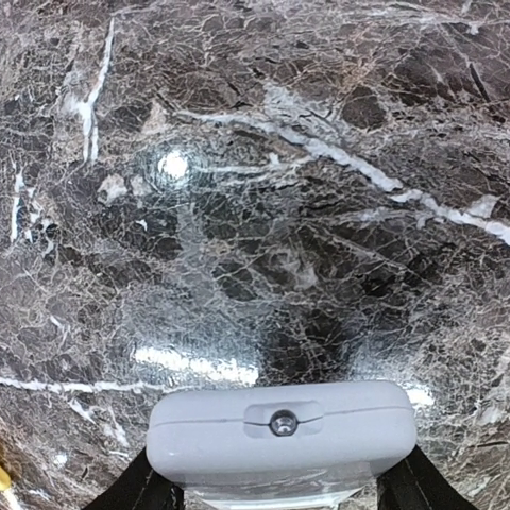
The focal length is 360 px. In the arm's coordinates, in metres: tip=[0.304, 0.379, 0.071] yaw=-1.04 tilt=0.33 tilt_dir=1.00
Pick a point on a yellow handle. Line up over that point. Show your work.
Yellow handle: at (3, 482)
Going straight down, the gripper lands at: (281, 440)
Offset right in the image ≈ -0.249 m
Offset up in the image ≈ -0.156 m
Image right, in the arm's axes = (cos(yaw), sin(yaw)) = (cos(-1.04), sin(-1.04)) = (0.506, -0.862)
Image up, in the arm's axes = (-sin(yaw), cos(yaw)) = (0.862, 0.506)
Move = offset right × image right + offset up × image up = -0.249 × (0.506, -0.862) + (-0.156) × (0.862, 0.506) = (-0.260, 0.136) m
Target = tip + move = (0.304, 0.379) + (-0.260, 0.136) = (0.044, 0.515) m
Length of the move = √((-0.260)² + 0.136²) = 0.293 m
Lined up already (within 0.02 m)? 0.293 ≥ 0.02, so no
